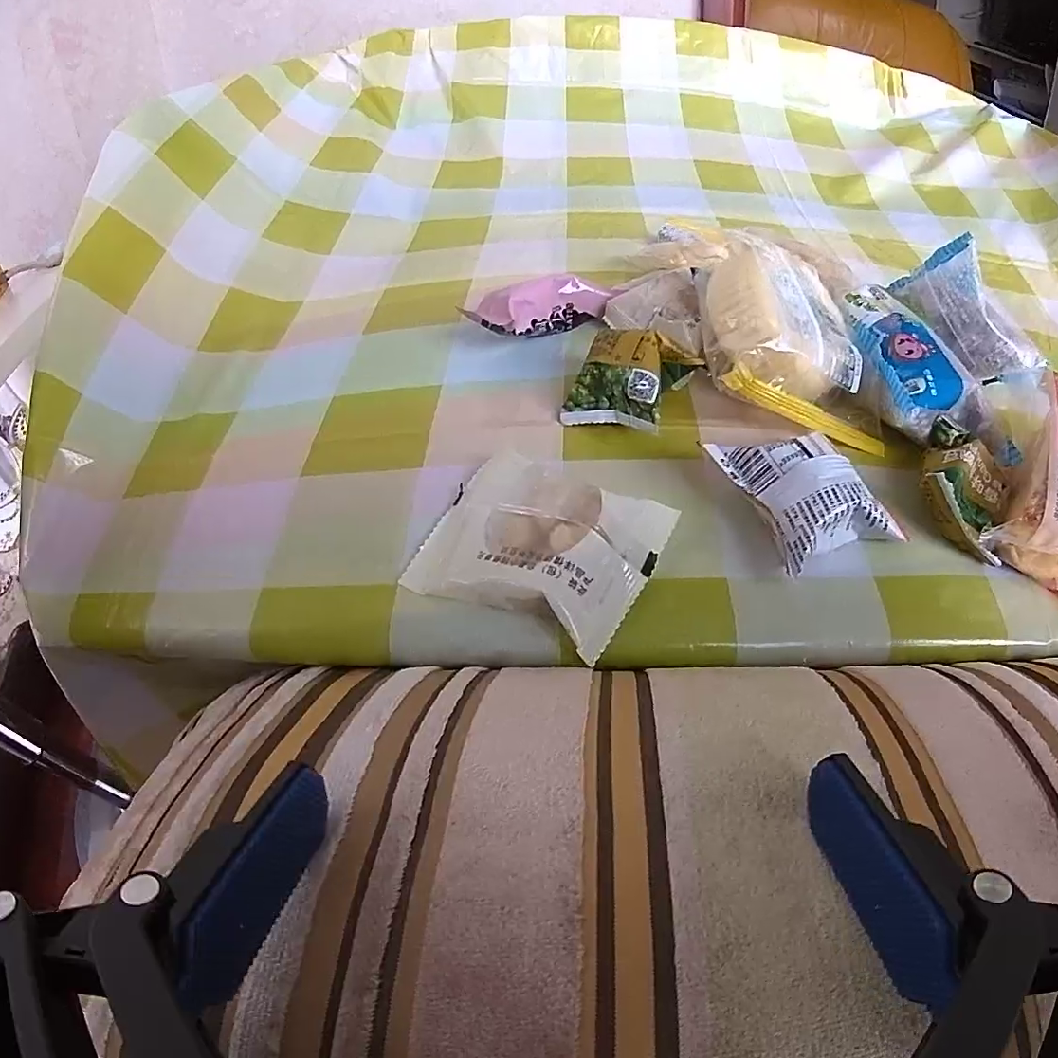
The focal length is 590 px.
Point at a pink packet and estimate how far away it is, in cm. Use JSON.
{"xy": [549, 302], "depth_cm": 25.3}
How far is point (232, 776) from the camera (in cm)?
12.8
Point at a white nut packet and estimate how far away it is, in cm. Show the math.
Pixel: (528, 534)
Edge pixels: (514, 609), (569, 476)
Size in pixels = √((569 − 514)² + (609 − 476)²) = 144 px
Real size ≈ 4.8 cm
Distance from the camera = focal length × real size ÷ size in pixels = 590 × 4.8 ÷ 144 = 19.7 cm
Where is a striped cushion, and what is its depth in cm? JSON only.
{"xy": [575, 957], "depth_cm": 8.6}
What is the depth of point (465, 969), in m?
0.084
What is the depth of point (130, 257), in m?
0.228
